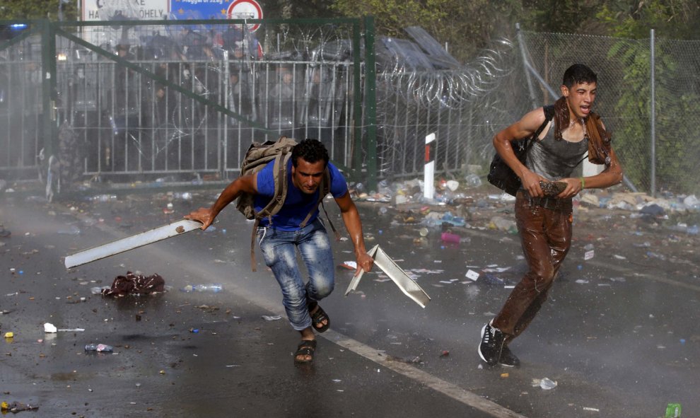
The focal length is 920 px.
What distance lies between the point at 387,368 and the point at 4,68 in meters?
9.81

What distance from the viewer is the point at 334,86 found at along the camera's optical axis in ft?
44.4

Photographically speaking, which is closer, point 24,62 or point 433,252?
point 433,252

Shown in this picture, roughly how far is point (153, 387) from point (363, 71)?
29.0ft

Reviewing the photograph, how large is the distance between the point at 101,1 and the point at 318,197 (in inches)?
598

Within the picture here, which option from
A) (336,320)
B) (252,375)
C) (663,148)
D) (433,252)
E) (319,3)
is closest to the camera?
(252,375)

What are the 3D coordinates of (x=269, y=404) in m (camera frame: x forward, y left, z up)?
(4.77, 0.42, -1.02)

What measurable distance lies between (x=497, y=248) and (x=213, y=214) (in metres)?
4.76

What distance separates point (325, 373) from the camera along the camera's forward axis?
5.29 meters

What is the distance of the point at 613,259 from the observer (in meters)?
8.95

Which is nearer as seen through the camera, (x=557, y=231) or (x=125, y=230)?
(x=557, y=231)

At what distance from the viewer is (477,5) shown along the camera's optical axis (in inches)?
814

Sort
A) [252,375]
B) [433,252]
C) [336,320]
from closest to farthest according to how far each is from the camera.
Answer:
[252,375]
[336,320]
[433,252]

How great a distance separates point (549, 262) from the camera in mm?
5344

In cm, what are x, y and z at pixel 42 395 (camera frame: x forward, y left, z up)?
(484, 162, -99)

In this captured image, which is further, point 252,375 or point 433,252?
point 433,252

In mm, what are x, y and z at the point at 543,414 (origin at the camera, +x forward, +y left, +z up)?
(4625, -977, -1040)

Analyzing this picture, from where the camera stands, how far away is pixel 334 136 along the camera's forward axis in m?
13.6

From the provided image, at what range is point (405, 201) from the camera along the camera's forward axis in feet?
41.5

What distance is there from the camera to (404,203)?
1254 cm

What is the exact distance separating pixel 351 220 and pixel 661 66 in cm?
894

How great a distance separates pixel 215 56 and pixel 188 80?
1.72 feet

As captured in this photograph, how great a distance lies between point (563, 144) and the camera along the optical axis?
209 inches
